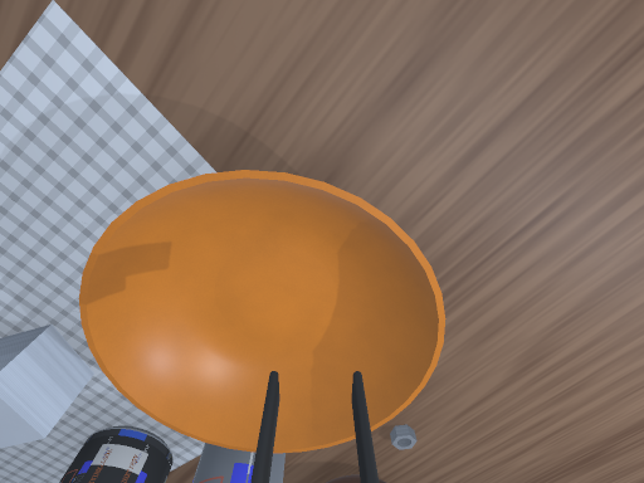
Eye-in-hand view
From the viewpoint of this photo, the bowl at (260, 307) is 19cm away.
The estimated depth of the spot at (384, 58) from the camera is 14cm.
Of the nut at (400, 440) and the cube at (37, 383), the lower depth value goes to the cube.
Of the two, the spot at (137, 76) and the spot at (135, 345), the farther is the spot at (135, 345).
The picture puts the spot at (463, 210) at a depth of 17cm.
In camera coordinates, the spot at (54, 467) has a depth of 27cm.
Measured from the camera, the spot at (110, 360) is 16cm away.
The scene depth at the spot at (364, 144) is 15cm.
